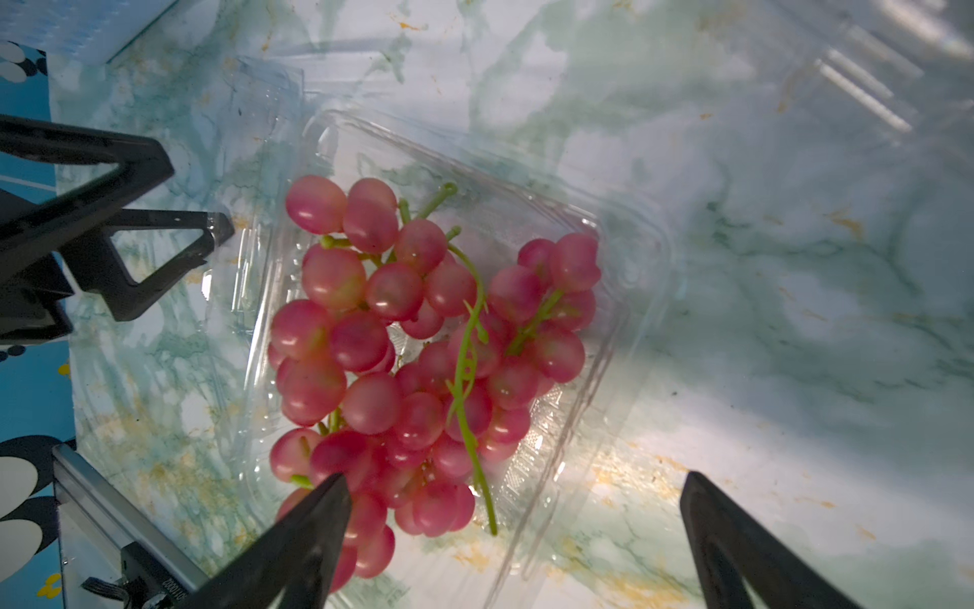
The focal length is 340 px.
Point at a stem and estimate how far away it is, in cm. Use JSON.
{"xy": [525, 333], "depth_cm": 12.0}
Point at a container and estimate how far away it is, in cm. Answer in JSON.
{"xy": [461, 569], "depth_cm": 17.3}
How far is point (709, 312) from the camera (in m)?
0.12
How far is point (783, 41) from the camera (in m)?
0.11
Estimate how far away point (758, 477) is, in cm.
11.9
